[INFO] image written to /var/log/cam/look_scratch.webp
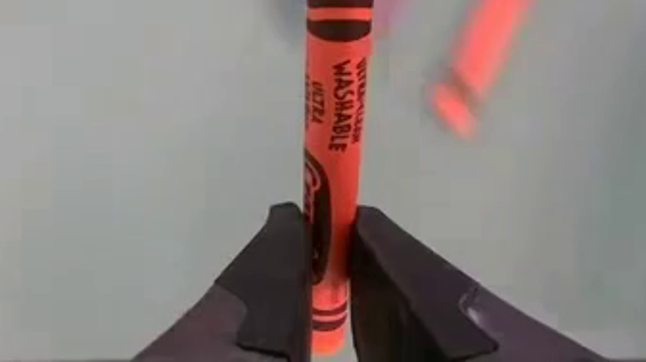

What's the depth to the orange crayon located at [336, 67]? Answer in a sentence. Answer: Its depth is about 7.9 centimetres.
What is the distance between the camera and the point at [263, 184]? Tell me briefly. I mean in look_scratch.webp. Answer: Estimated at 19.4 centimetres.
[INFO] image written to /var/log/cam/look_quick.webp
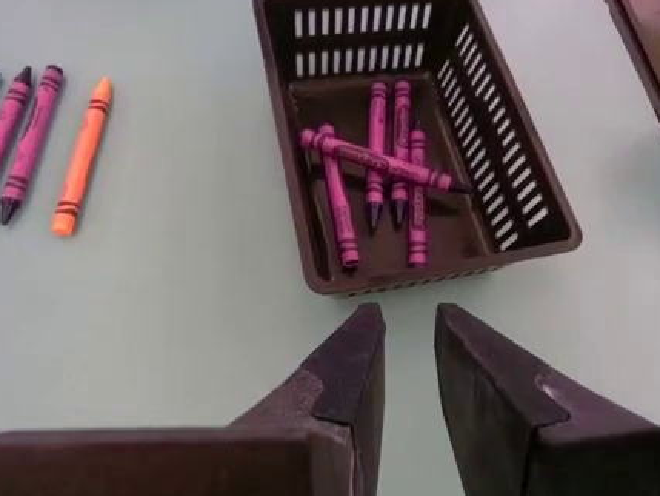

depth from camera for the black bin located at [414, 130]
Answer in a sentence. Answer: I'd estimate 27.1 centimetres.
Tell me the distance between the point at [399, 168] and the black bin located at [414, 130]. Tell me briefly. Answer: 3.5 centimetres
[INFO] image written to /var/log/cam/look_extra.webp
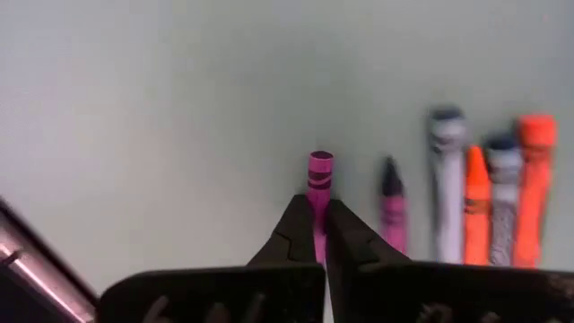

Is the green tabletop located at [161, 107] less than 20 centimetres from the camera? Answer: yep
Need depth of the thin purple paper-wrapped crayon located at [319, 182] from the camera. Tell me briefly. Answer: Estimated at 9.8 centimetres.
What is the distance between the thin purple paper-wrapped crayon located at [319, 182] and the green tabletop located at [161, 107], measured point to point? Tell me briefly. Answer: Estimated: 6.1 centimetres.
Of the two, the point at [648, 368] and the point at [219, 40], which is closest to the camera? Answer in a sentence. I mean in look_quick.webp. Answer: The point at [648, 368] is nearer.
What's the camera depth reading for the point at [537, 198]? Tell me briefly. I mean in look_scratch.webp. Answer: 22.6 centimetres from the camera.
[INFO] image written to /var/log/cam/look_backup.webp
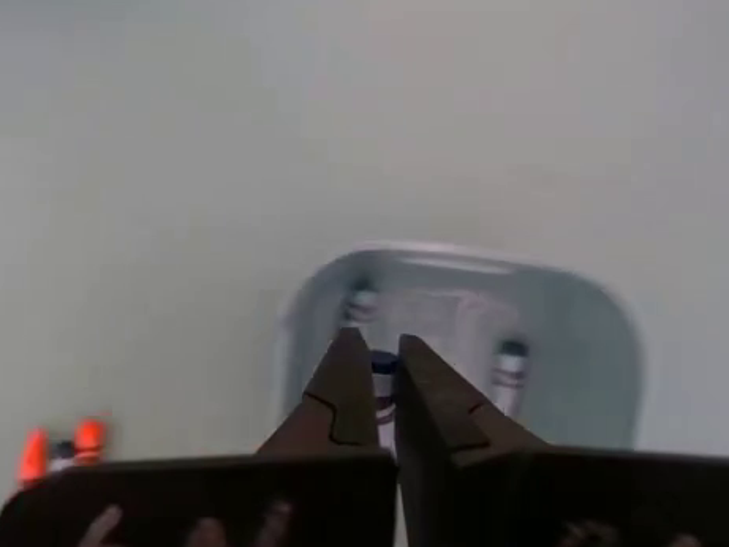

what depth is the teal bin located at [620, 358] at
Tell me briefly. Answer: Estimated at 20.5 centimetres.
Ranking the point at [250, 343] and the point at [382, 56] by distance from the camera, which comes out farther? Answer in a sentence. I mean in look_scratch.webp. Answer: I'd go with the point at [382, 56].
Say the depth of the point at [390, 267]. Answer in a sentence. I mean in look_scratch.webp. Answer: It's 8.2 centimetres away.
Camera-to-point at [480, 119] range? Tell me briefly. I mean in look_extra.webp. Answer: About 8.8 centimetres from the camera.
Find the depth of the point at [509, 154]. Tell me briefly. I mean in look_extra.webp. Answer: Looks like 8.8 centimetres.
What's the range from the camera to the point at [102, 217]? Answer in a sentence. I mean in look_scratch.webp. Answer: I'd say 17.9 centimetres.
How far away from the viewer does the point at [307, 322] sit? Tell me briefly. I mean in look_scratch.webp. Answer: 7.5 centimetres.
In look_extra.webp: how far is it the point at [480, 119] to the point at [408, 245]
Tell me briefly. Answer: Around 4.9 centimetres, point to point.
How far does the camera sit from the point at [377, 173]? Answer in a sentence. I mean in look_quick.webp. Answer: The camera is 25.2 centimetres from the point at [377, 173].
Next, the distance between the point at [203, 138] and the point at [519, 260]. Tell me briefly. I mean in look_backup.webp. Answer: ~13.0 centimetres
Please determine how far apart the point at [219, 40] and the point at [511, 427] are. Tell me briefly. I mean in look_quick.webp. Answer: roughly 28.8 centimetres
